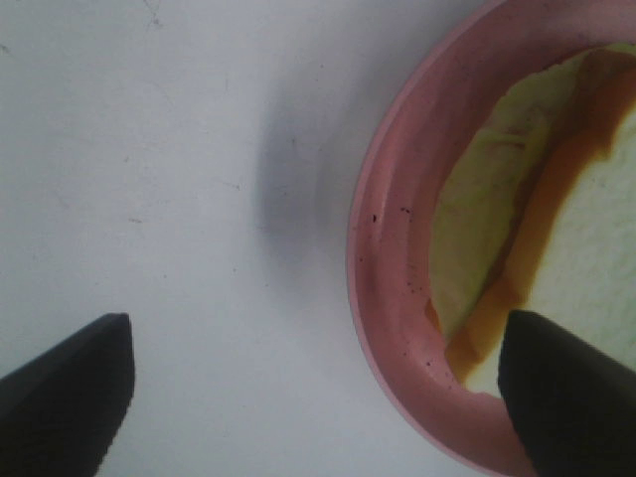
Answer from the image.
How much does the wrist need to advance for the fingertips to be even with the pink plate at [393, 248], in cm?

About 8.9 centimeters along the axis.

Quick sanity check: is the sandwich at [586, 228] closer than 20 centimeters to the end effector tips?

Yes.

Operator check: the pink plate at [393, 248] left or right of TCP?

Right, as far as I can tell.

